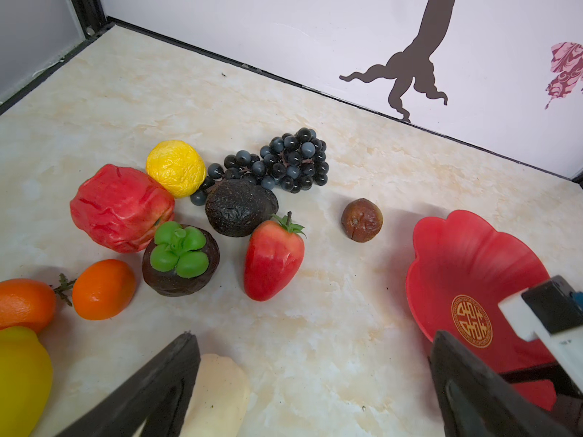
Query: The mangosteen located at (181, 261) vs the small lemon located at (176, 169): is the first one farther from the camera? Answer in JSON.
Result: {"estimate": false}
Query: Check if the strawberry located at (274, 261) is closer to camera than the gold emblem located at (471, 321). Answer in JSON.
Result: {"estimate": true}
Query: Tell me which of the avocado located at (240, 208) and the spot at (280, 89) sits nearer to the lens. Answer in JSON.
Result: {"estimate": "avocado located at (240, 208)"}
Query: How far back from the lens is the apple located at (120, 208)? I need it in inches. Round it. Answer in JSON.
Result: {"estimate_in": 8}
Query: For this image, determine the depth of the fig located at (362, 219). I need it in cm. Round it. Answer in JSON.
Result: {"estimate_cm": 29}
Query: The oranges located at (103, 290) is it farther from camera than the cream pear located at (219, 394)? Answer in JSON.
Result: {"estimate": true}
